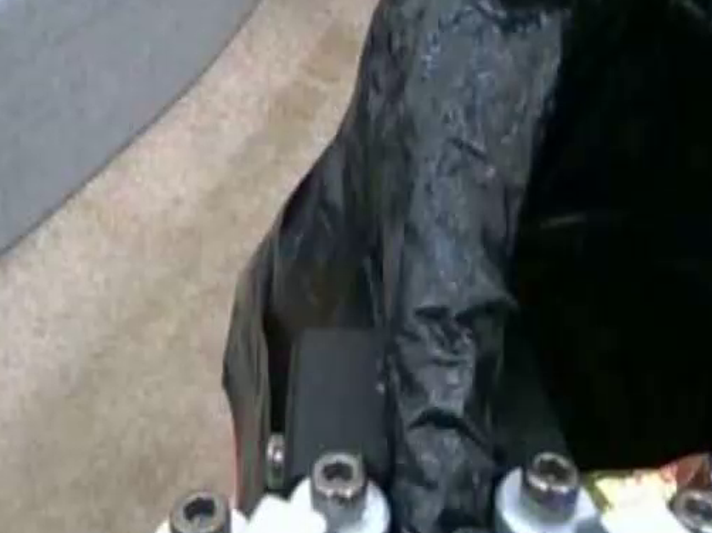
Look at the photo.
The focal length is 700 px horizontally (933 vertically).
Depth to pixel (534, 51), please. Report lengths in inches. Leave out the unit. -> 4.9
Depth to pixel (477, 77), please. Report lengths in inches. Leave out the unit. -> 4.8
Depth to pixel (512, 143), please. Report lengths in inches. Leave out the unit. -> 4.6
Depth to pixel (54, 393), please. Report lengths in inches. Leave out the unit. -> 20.4
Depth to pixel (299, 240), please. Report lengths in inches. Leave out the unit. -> 6.3
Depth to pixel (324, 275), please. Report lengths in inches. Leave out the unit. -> 5.9
